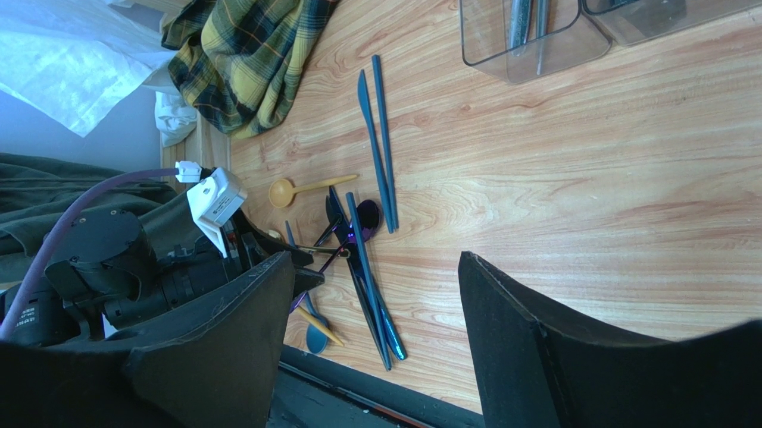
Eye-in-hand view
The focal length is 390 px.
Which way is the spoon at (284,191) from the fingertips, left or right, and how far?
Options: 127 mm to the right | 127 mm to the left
127 mm to the left
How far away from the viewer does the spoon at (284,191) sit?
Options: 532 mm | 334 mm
532 mm
